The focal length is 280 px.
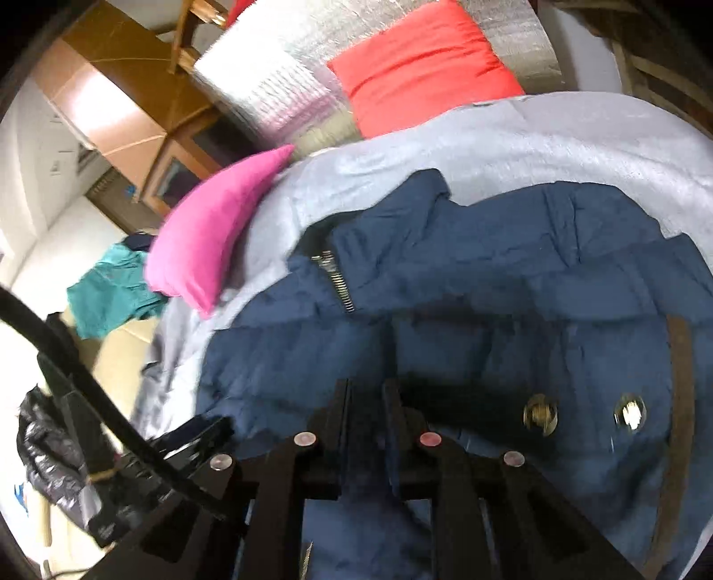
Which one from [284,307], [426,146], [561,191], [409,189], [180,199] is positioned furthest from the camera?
[180,199]

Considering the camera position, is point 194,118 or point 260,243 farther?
point 194,118

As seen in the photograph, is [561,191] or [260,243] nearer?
[561,191]

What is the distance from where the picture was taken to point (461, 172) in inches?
10.71

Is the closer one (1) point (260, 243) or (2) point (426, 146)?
(2) point (426, 146)

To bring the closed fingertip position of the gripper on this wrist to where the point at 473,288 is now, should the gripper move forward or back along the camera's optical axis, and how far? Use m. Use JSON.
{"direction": "forward", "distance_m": 0.030}

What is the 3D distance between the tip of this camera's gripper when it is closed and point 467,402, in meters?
0.05

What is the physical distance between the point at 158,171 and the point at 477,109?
990mm

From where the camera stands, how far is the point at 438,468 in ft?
0.21

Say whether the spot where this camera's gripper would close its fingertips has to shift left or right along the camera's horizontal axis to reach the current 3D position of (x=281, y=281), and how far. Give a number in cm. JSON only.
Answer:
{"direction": "left", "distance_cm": 9.8}

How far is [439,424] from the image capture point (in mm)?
112

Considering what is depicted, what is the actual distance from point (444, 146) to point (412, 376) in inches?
13.36

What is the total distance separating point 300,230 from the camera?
451mm

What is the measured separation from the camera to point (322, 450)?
0.07m

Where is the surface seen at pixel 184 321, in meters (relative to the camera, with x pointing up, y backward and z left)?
(-0.019, -0.586, 0.442)

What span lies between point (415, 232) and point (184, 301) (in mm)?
628

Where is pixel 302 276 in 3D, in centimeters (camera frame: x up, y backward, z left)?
(3.5, -25.6, 5.5)

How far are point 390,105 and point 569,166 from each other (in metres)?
0.46

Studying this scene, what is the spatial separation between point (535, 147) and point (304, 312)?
0.31 m

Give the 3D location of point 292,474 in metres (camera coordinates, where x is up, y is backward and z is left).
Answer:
(-0.041, -0.060, 0.018)

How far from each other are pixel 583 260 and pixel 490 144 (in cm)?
22.7

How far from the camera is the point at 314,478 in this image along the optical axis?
0.212 feet

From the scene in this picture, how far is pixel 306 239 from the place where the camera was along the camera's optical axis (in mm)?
301

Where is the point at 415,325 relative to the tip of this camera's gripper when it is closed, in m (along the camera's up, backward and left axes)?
(0.030, -0.012, -0.028)

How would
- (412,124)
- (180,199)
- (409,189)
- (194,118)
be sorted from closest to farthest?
1. (409,189)
2. (412,124)
3. (194,118)
4. (180,199)

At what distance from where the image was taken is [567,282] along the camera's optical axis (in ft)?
0.39

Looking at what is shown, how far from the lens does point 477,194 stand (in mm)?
240
